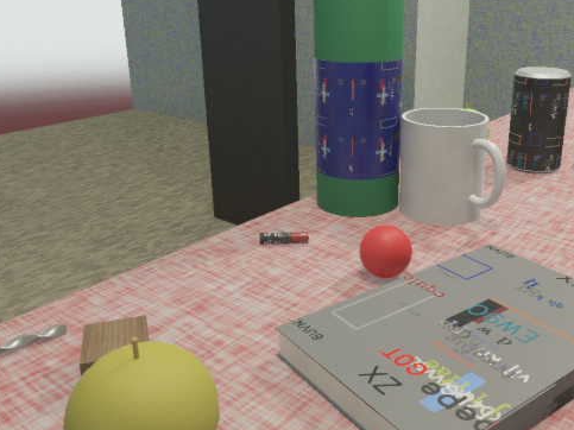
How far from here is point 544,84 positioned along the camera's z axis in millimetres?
681

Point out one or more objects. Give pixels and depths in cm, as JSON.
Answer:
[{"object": "book", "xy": [451, 358], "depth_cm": 35.6}, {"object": "mug", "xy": [447, 166], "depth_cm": 56.6}]

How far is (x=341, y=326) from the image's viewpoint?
394 millimetres

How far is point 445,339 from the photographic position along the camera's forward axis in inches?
14.72

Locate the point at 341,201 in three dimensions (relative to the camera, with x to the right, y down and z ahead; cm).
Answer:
(5.6, -1.4, 61.6)

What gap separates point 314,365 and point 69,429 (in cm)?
13.9

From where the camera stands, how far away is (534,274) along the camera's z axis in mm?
444

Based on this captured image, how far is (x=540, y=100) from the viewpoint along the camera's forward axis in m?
0.689

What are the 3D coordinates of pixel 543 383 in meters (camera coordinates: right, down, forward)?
(0.141, 0.093, 0.330)

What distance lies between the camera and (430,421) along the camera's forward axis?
30.8 cm

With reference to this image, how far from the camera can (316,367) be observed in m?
0.366

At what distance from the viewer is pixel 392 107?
58.7 cm

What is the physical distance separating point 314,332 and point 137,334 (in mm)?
110
